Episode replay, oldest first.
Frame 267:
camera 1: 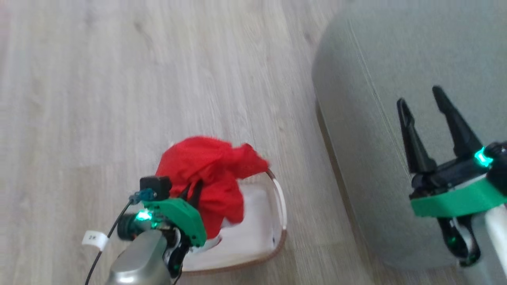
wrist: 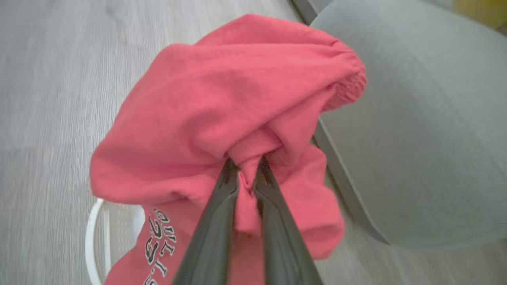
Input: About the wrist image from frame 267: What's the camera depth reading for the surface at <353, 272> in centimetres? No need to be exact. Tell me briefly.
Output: Maybe 46 centimeters.
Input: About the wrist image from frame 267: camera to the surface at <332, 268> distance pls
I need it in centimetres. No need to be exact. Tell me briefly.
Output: 45 centimeters or so.
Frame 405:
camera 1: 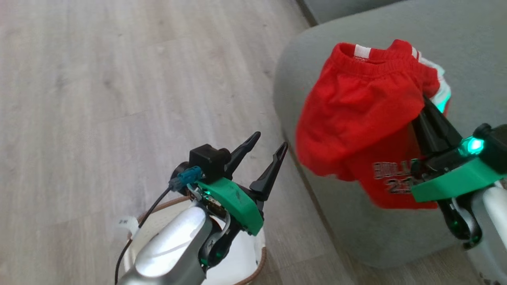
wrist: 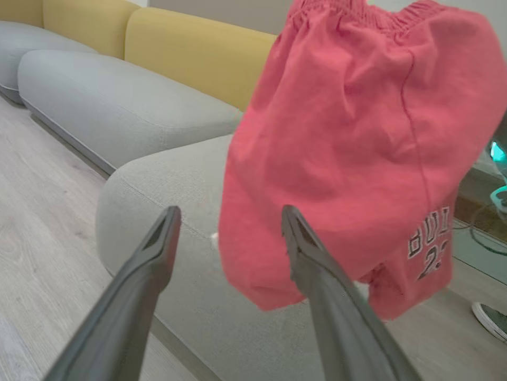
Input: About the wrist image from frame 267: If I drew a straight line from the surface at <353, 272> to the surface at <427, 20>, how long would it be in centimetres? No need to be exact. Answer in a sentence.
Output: They're about 60 centimeters apart.
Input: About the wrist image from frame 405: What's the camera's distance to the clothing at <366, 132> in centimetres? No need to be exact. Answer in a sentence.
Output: That's 13 centimeters.
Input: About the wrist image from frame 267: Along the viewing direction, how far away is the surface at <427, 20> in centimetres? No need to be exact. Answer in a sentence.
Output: That's 40 centimeters.
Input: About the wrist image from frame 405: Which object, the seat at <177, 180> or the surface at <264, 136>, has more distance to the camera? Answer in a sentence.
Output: The seat at <177, 180> is deeper.
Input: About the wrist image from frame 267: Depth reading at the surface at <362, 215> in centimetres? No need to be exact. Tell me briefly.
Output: 42 centimeters from the camera.
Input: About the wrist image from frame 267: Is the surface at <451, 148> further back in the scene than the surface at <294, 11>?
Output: No.
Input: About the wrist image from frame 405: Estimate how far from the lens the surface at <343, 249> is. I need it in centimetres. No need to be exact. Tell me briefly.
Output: 13 centimeters.
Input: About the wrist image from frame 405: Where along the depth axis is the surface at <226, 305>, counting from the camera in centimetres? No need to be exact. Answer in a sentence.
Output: The surface at <226, 305> sits about 40 centimeters away.
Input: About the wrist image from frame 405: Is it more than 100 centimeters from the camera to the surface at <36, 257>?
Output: No.
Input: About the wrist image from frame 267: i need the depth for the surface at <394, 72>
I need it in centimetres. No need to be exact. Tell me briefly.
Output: About 34 centimeters from the camera.
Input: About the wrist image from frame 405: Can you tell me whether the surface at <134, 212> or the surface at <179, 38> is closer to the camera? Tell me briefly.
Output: Looks like the surface at <134, 212>.
